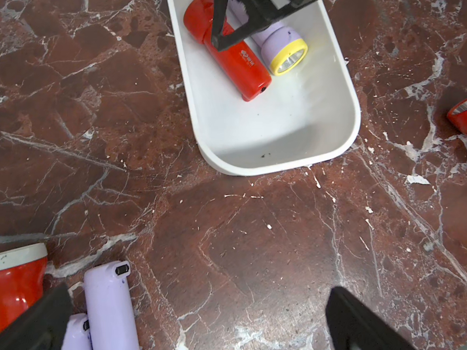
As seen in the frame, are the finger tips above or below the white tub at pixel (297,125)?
In the frame, the finger tips are below the white tub at pixel (297,125).
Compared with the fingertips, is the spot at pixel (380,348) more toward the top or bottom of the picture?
The spot at pixel (380,348) is nearer the bottom of the picture than the fingertips.
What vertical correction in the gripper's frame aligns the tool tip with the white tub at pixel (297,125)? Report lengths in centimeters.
The TCP, moving up or down in the end effector's frame to center on the white tub at pixel (297,125), needs to go 3.1 cm down.
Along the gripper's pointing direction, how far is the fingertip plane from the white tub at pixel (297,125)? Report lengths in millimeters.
Around 232 mm forward.
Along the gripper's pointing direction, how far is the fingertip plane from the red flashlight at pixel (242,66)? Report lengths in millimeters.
Around 235 mm forward.
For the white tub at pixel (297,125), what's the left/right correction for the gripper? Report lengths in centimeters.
12.0 cm to the right to line up with the white tub at pixel (297,125).
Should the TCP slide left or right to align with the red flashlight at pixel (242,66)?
Right, as far as I can tell.
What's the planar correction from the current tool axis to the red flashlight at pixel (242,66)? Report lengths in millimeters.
Aligning the claw with the red flashlight at pixel (242,66) in the end effector's frame takes 49 mm to the right and 33 mm up.
